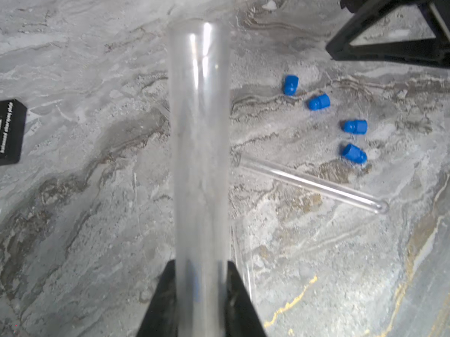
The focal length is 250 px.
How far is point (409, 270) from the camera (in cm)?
23.2
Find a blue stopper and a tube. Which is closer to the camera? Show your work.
Blue stopper: pixel (319, 102), depth ≈ 29.2 cm
Tube: pixel (346, 195), depth ≈ 26.0 cm
Depths: 26.0 < 29.2
Closer to the camera: tube
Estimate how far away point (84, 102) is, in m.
0.307
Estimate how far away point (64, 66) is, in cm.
33.0
